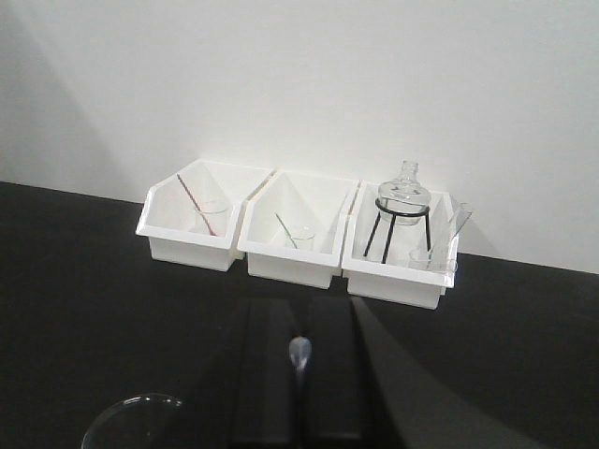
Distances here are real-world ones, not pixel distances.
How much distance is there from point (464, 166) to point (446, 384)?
39.6cm

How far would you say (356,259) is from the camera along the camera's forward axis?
2.135 feet

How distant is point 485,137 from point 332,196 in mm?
276

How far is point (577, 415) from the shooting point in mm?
498

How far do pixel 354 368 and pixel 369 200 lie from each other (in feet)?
2.35

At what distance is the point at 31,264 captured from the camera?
0.70 metres

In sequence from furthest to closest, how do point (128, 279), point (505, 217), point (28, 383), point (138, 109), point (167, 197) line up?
point (138, 109) → point (505, 217) → point (167, 197) → point (128, 279) → point (28, 383)

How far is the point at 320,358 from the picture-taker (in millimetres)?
91

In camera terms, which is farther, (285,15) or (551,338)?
(285,15)

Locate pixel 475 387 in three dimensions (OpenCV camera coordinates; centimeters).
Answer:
(20.1, 20.2, 52.7)

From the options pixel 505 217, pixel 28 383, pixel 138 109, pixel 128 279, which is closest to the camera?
pixel 28 383

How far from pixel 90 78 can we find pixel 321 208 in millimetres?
502

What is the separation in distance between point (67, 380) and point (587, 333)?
65.9 centimetres

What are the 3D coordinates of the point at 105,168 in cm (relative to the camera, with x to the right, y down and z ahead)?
(-39.4, -8.4, 94.7)

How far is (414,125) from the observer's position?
2.568ft

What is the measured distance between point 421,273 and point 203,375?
0.58 m

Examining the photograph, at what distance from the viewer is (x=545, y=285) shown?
2.485 feet

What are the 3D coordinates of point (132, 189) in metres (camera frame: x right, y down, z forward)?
(-0.341, -0.042, 0.951)

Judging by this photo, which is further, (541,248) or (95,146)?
(95,146)

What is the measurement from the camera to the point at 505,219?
80.8cm

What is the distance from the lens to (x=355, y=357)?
0.09m

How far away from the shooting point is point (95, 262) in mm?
724
